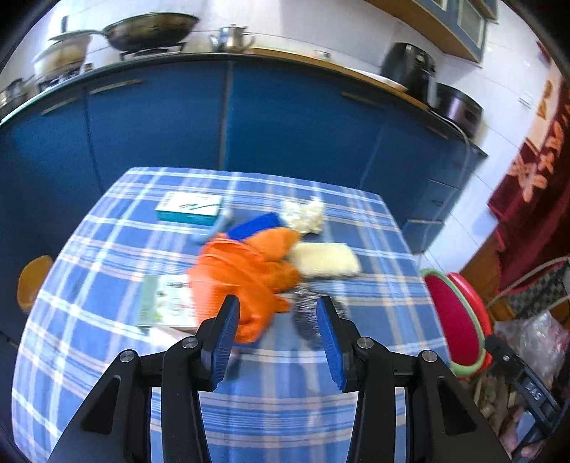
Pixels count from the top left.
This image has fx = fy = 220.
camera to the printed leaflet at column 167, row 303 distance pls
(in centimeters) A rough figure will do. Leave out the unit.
18
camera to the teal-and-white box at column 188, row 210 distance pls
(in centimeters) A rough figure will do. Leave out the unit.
28
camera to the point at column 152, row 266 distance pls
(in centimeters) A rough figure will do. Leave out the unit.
23
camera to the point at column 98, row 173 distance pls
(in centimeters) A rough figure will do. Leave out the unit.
45
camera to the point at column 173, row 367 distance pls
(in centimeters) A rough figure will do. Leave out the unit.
6
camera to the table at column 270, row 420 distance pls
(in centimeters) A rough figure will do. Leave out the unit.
14
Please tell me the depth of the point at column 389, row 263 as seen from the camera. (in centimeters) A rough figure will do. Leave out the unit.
30
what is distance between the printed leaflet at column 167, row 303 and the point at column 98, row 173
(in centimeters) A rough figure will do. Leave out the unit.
56
